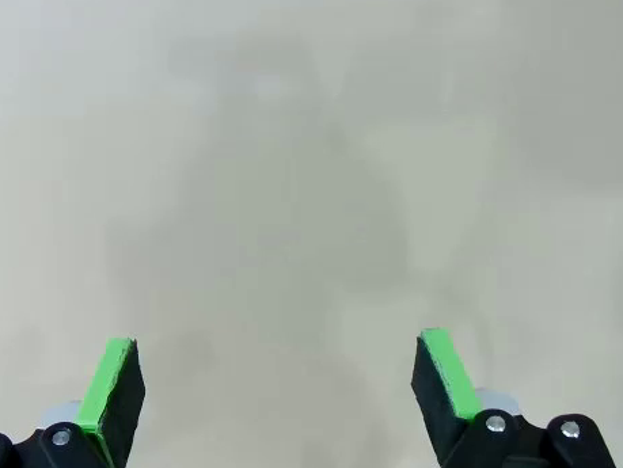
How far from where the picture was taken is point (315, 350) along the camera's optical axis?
0.821 ft

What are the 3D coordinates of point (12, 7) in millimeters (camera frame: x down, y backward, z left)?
(-159, -275, 209)

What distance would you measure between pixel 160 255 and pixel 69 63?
0.138 meters

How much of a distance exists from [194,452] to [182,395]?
34mm

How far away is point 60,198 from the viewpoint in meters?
0.261

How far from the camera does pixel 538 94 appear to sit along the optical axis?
0.255 m

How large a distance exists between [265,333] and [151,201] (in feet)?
0.309

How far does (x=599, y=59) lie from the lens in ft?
0.837

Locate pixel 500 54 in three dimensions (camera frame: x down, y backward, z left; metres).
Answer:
(-0.102, -0.257, -0.110)

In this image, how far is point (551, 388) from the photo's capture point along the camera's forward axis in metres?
0.243

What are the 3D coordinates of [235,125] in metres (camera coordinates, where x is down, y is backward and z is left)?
(-0.059, -0.260, 0.041)

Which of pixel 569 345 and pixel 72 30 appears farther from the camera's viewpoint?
pixel 72 30

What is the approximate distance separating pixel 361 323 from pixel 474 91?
0.141 metres

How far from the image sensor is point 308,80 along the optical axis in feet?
0.855

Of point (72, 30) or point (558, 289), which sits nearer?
point (558, 289)

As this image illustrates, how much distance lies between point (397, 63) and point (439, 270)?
0.115 m

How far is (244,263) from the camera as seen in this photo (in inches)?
10.02

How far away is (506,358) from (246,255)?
15.0 cm

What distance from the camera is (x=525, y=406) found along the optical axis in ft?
0.799

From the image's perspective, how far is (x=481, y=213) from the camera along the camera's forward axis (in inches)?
9.92

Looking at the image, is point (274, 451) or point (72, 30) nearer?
point (274, 451)
